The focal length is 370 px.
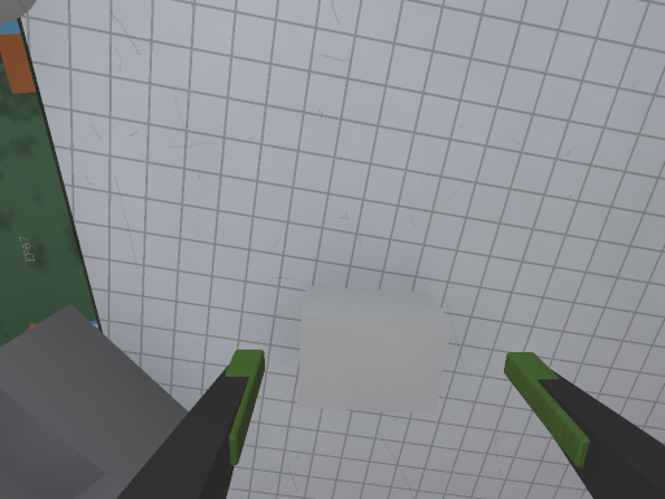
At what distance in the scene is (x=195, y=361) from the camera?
178mm

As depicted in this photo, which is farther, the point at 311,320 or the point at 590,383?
the point at 590,383

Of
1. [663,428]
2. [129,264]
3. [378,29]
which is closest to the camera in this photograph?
[378,29]

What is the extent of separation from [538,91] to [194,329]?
18.0 cm

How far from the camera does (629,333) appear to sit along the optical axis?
17.6 cm

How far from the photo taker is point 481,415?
7.40 inches

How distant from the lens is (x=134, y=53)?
0.461 feet

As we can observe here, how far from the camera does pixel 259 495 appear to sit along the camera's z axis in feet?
0.661

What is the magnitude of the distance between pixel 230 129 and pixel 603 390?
21.6cm

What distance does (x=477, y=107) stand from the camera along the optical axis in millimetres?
147

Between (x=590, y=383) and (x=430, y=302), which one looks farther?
(x=590, y=383)

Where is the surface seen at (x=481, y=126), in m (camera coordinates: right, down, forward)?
(0.060, -0.050, 0.149)

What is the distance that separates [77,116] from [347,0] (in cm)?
11.5

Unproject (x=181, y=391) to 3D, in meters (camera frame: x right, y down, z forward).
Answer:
(-0.075, 0.071, 0.182)

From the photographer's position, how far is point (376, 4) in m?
0.137

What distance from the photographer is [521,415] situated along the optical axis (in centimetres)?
18.8

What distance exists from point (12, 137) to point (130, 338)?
0.097m
